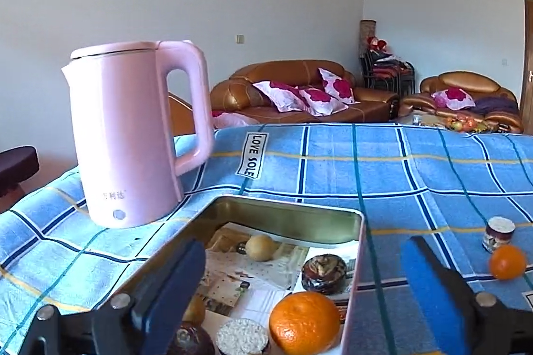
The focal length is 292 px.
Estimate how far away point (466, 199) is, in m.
0.35
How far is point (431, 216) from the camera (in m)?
0.32
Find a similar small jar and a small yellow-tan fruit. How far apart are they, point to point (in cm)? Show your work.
Similar small jar: at (499, 233), depth ≈ 24.4 cm
Small yellow-tan fruit: at (259, 247), depth ≈ 25.3 cm
Gap in the image plane ≈ 24.0 cm
Depth gap = 25.3 − 24.4 = 0.9 cm
Straight-line distance = √(gap in the image plane² + depth gap²) = √(24.0² + 0.9²) = 24.0 cm
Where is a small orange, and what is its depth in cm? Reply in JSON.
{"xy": [507, 262], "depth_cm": 20.5}
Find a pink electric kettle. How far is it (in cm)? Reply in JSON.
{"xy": [131, 132], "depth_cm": 28.6}
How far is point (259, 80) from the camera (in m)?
2.58
